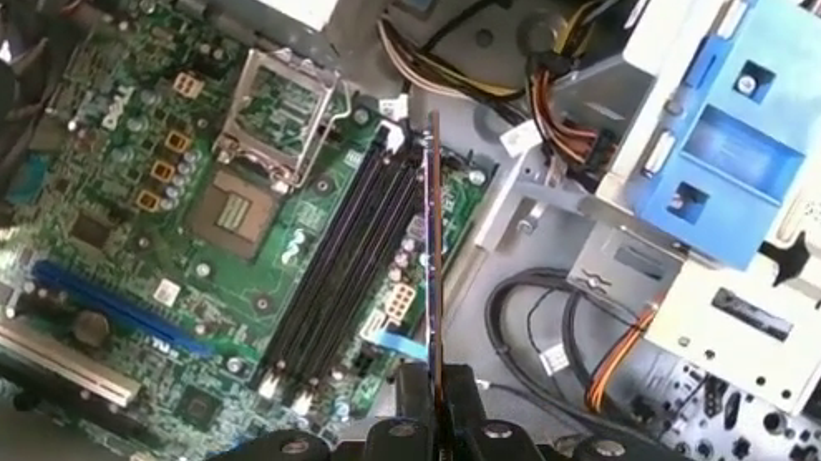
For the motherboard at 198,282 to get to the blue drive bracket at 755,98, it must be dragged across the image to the right.
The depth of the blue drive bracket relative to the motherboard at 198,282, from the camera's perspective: closer.
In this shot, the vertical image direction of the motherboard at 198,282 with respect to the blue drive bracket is down.
